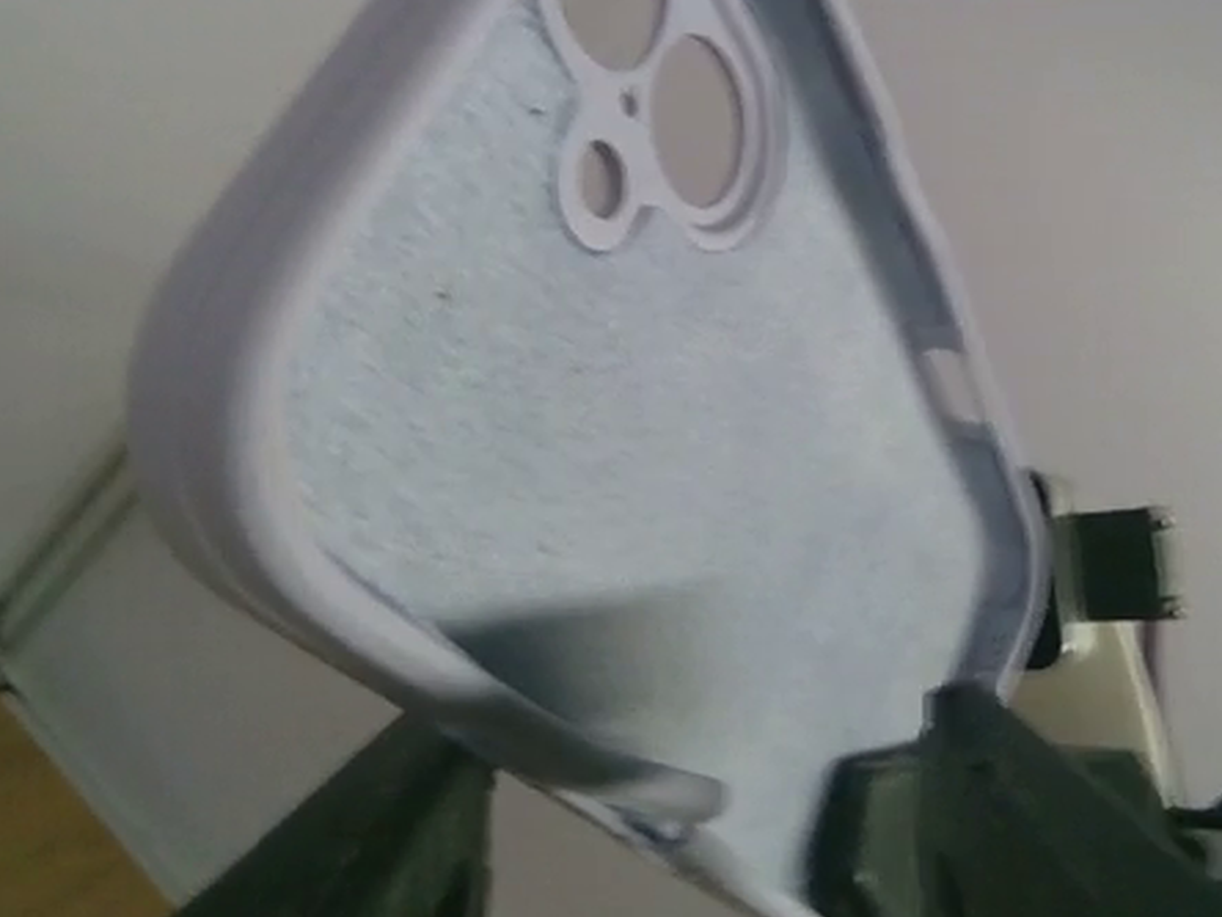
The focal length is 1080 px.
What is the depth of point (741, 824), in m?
0.12
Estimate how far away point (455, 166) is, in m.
0.07
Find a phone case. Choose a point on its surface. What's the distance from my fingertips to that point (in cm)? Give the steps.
Where the fingertips would meet: pixel (703, 754), depth: about 9.5 cm
Phone case: pixel (617, 477), depth: about 9.1 cm
Ahead = object depth - fingertip depth = 9.1 - 9.5 = -0.4 cm
Right of the fingertips: about -0.7 cm
Down from the fingertips: about -2.5 cm
Straight-line distance = sqrt(ahead^2 + right^2 + down^2) = sqrt((-0.4)^2 + (-0.7)^2 + (-2.5)^2) = 2.6 cm
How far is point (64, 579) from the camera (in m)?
0.66
